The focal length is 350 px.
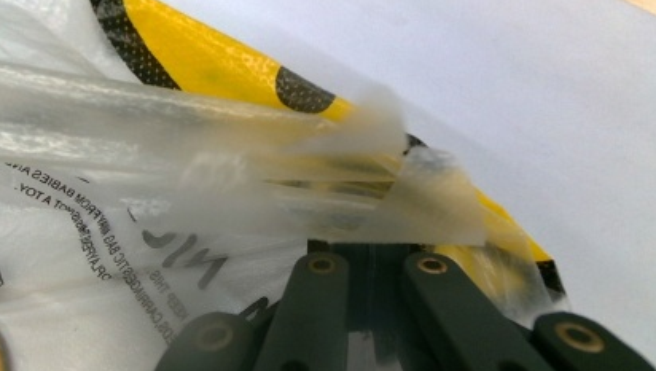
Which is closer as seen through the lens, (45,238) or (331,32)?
(45,238)

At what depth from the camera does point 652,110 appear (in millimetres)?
120

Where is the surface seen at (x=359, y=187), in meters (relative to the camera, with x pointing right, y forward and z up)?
(0.010, 0.110, -0.001)

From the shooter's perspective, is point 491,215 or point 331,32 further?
point 331,32

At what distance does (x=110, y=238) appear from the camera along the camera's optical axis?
10.2 centimetres

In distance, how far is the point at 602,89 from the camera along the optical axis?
12.4 centimetres

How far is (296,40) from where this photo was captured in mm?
142

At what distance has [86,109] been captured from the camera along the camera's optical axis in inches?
4.22

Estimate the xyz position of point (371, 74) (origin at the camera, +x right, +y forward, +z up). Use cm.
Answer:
(1.7, 13.4, 4.3)

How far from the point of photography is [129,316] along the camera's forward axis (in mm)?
96

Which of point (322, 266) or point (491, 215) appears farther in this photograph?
point (491, 215)

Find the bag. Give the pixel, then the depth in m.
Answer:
[346, 195], 0.108 m

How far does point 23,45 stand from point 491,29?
0.552 feet

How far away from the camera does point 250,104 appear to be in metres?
0.12

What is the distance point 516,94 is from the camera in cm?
12.6

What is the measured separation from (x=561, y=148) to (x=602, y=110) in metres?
0.02

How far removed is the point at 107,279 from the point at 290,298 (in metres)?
0.07

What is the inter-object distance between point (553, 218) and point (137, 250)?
131 mm
